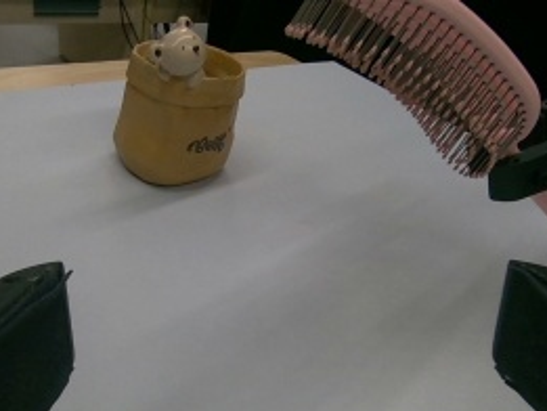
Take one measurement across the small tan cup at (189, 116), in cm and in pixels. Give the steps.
True size ≈ 7.5 cm
Edges: (122, 102), (233, 125)
Size in the image = √((233 − 122)² + (125 − 102)²) = 113 px
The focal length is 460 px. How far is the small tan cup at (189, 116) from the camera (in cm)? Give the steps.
Depth = focal length × true size / size in the image = 460 × 7.5 / 113 = 30.5 cm
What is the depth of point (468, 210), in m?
0.396
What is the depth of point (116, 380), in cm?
19.8
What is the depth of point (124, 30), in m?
1.497
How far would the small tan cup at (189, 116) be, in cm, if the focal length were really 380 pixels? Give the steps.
Depth = focal length × true size / size in the image = 380 × 7.5 / 113 = 25.2 cm
